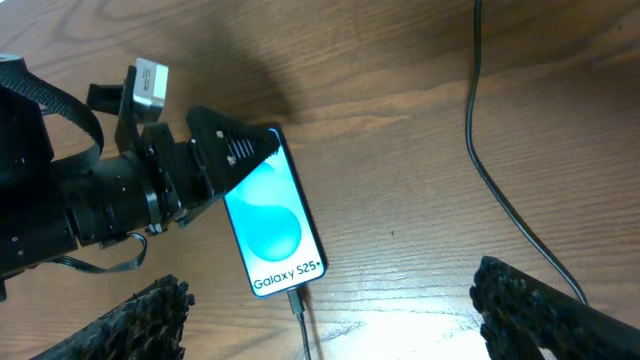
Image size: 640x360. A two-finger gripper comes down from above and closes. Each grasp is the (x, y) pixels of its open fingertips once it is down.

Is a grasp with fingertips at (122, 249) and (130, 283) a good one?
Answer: Yes

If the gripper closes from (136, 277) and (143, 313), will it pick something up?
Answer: No

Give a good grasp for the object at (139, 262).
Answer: [[125, 253], [133, 275]]

